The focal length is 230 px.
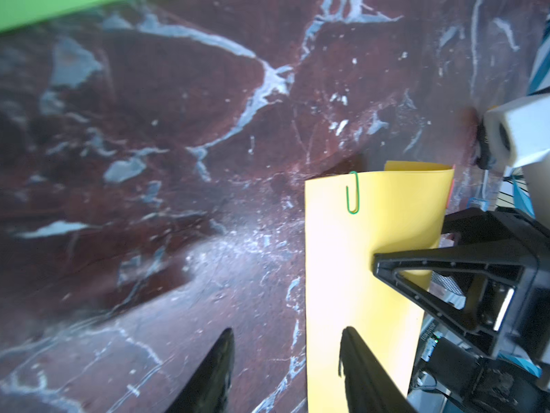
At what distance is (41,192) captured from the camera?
78mm

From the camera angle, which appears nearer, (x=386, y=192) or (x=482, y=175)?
(x=386, y=192)

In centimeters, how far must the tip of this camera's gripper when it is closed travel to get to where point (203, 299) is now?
5.0

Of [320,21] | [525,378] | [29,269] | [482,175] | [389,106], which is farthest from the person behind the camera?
[482,175]

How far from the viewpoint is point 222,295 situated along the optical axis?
127 millimetres

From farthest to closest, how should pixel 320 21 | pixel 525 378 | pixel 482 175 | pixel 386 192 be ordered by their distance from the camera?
pixel 482 175, pixel 525 378, pixel 386 192, pixel 320 21

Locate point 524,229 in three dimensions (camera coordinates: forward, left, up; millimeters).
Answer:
(138, -160, -14)

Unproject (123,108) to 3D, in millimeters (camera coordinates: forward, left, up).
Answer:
(83, 52, 32)

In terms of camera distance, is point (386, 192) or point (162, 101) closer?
point (162, 101)

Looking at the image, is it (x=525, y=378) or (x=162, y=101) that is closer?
(x=162, y=101)

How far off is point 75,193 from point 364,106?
157 millimetres

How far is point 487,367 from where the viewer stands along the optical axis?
316mm

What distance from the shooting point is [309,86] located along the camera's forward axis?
124 millimetres

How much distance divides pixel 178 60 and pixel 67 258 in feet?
0.26

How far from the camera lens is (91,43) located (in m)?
0.07

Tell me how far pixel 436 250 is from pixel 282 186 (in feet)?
0.35

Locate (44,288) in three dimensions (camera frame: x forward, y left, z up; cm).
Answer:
(8.4, 7.9, -2.6)

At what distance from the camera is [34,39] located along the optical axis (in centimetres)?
6.9

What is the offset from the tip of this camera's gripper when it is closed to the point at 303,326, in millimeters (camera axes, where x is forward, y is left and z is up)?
(83, -17, -37)

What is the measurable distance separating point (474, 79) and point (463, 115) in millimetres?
36

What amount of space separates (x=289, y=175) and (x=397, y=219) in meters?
0.08

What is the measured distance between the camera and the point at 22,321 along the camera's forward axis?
84mm

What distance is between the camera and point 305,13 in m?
0.11

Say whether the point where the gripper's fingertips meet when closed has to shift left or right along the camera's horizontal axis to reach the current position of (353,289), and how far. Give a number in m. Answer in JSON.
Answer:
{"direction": "right", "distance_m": 0.053}

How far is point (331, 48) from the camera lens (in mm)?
125

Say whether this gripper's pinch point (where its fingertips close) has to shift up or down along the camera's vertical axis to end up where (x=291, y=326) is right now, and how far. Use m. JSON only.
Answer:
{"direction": "down", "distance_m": 0.032}

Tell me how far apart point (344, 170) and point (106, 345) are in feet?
0.50
